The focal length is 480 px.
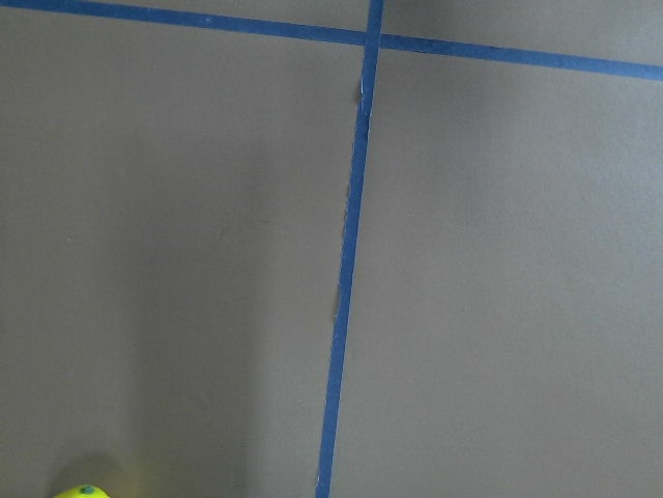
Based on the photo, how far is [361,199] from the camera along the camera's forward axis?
13.80 inches

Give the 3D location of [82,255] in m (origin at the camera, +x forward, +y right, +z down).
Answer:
(0.347, -0.181, 0.006)

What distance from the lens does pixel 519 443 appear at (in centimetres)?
36.0

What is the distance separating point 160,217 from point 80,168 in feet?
0.219

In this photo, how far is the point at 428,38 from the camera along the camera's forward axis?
348 mm

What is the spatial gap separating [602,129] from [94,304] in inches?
15.52

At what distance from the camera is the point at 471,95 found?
1.149ft

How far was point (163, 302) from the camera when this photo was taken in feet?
1.145

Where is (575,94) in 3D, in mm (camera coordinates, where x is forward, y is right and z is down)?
(353, 179, -112)

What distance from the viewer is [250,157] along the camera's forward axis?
348mm

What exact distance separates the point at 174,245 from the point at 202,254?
21mm

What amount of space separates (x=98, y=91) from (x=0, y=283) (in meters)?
0.156

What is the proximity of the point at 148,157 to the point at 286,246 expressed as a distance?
0.388 ft

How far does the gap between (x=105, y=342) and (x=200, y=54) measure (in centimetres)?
22.0

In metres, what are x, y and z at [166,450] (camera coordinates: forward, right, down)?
(0.352, -0.122, 0.149)

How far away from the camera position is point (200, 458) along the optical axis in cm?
35.3

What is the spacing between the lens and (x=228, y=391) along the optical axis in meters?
0.352

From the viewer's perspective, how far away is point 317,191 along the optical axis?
13.76 inches
